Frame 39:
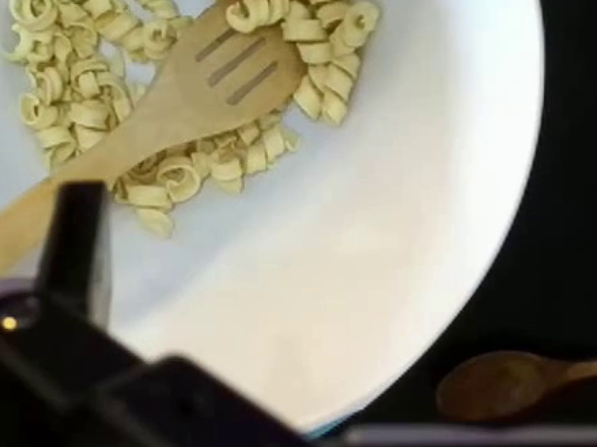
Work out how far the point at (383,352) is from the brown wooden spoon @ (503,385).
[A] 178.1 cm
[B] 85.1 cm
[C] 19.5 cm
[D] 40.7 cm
C
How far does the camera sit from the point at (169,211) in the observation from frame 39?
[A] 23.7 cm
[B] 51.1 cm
B
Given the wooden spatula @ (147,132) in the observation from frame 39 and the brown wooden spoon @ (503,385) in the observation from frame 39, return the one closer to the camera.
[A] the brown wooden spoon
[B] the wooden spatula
B
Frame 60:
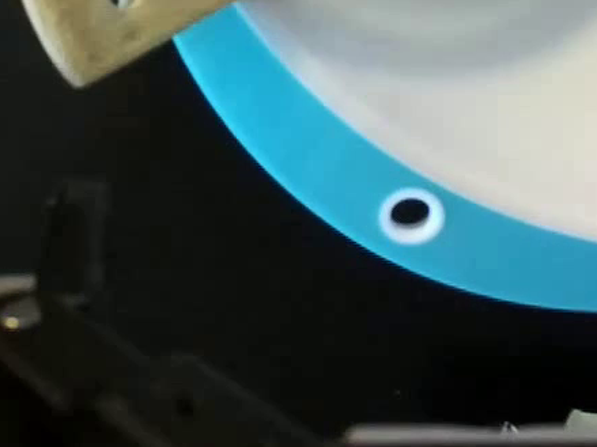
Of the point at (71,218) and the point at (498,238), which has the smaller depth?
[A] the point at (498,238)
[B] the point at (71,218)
B
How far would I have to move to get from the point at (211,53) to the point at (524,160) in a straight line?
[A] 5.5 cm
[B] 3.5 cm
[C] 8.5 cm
C
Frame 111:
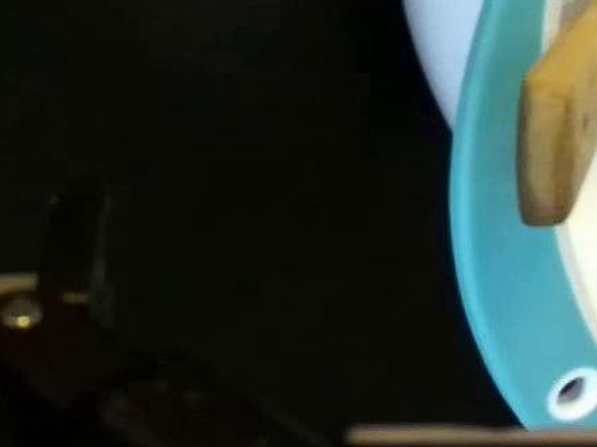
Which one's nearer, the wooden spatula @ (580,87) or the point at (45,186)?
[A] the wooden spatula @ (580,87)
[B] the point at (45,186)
A
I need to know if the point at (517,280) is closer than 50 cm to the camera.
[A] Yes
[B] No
A
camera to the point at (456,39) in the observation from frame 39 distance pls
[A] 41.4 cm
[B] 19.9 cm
A
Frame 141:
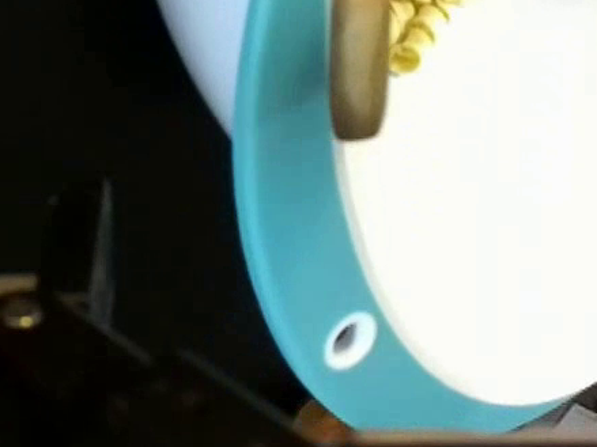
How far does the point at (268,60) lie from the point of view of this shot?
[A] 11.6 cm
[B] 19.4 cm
B
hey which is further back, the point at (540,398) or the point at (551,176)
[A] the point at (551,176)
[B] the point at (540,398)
A
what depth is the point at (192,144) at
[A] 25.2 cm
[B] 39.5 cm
B
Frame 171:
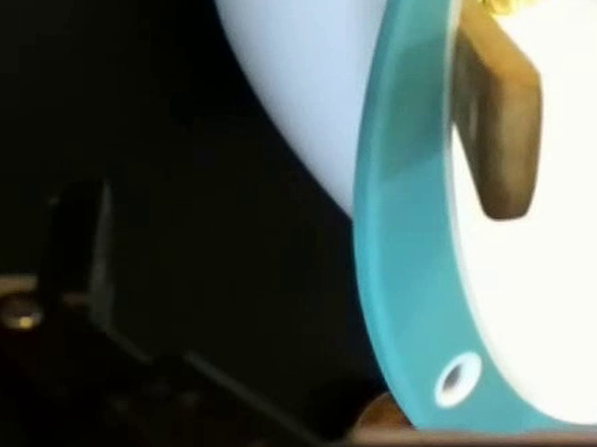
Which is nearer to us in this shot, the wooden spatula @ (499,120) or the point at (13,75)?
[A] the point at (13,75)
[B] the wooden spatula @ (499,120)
B
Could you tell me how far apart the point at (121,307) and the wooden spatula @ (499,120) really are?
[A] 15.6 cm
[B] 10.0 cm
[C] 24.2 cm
C
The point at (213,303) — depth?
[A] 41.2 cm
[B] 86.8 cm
A
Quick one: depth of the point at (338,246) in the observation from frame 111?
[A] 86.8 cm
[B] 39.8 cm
B
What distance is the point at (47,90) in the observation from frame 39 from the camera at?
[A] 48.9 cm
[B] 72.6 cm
A
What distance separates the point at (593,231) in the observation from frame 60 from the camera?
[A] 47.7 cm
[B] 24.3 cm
B
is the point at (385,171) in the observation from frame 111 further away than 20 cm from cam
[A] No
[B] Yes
B
